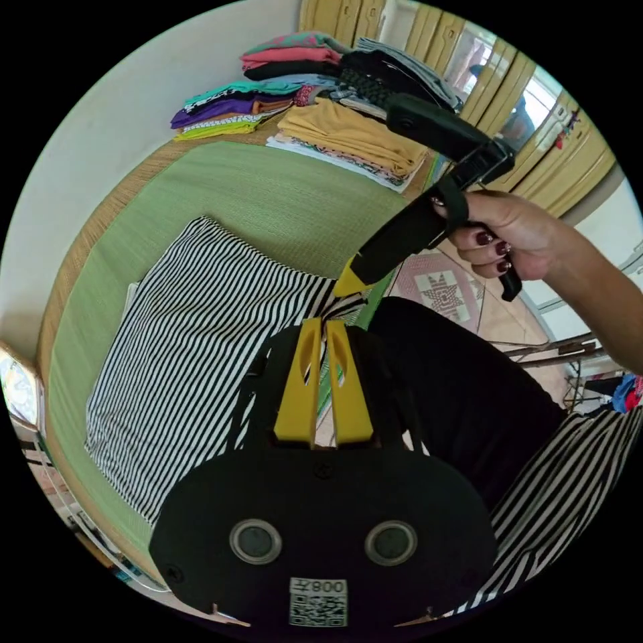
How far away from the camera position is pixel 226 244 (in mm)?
216

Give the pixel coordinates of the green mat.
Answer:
(281, 201)

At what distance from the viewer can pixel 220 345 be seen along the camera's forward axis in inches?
7.18

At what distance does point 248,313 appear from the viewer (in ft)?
0.638

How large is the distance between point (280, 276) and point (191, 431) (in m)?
0.203

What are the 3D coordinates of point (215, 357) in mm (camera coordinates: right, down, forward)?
(-118, 32, 184)

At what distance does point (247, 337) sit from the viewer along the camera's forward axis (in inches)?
7.26

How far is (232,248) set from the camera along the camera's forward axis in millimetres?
215

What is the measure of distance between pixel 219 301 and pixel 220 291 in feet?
0.046

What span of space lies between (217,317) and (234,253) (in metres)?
0.085

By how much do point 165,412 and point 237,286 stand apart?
17.7cm

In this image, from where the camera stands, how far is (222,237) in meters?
0.219

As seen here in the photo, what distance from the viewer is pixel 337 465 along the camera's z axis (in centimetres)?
4.8

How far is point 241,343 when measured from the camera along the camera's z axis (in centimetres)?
18.3

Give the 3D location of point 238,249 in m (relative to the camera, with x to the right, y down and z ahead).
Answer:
(-0.110, -0.100, 0.215)
